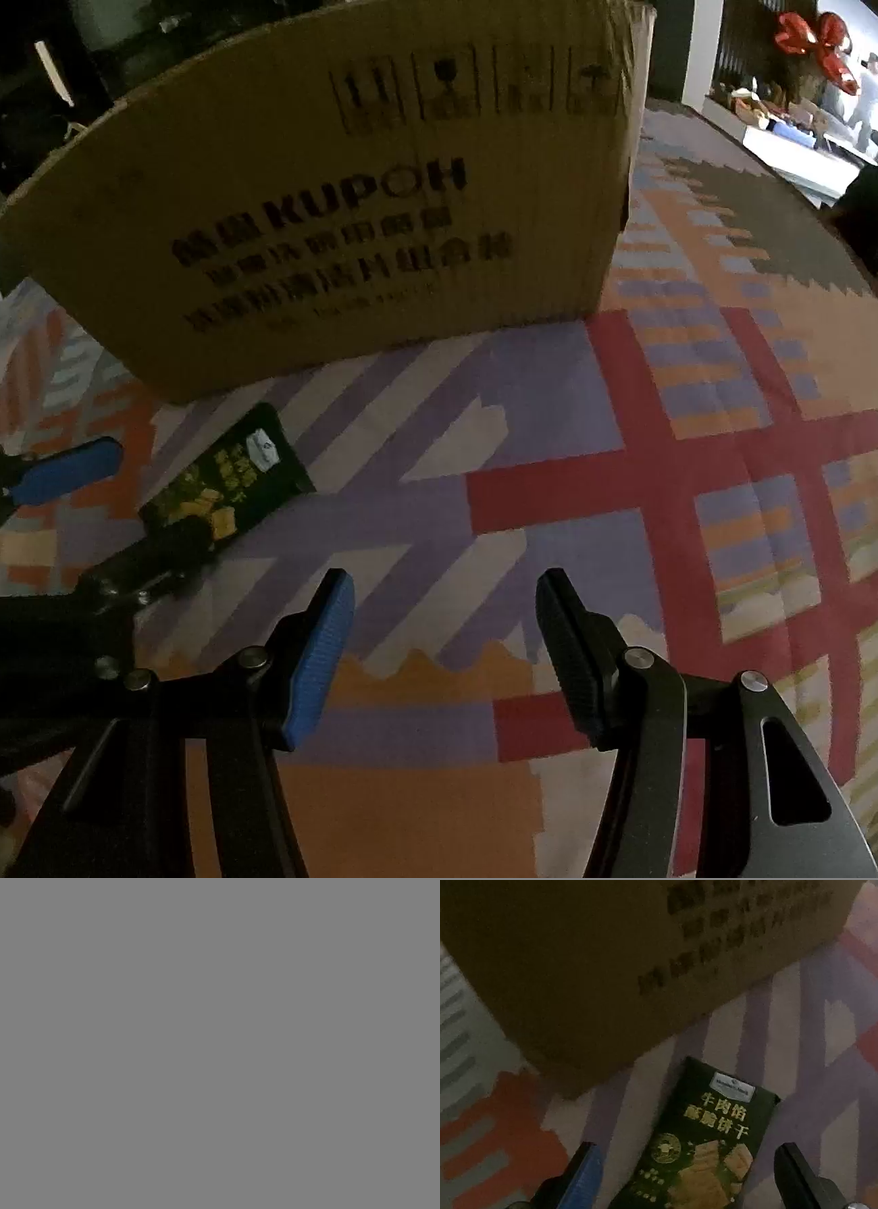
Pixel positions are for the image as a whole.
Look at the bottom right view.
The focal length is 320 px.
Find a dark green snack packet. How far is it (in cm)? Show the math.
Pixel: (699, 1163)
Endpoints: (649, 1140), (746, 1178)
Span in the image = sqrt((746 - 649)**2 + (1178 - 1140)**2) = 104 px
Real span ~ 4.6 cm
Distance = focal length * real span / span in the image = 320 * 4.6 / 104 = 14.2 cm
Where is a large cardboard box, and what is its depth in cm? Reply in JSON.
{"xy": [639, 884], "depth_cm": 8.3}
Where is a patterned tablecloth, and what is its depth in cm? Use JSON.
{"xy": [873, 1004], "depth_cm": 19.0}
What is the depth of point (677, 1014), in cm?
16.0
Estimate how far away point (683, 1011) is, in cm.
16.1
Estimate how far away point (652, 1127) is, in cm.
15.3
